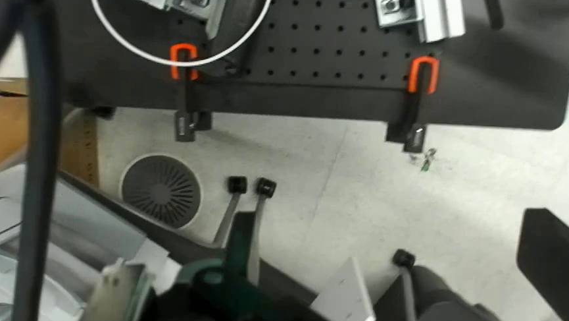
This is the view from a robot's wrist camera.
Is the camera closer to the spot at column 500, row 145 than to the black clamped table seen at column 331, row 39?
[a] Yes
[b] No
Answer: [b]
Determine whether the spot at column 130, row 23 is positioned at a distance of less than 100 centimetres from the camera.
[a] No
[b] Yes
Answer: [b]
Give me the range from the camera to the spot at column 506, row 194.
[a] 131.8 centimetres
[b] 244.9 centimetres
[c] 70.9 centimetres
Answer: [a]
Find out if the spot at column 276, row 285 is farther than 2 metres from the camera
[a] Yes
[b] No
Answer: [b]
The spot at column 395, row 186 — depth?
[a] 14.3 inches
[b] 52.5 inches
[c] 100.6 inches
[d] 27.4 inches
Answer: [b]
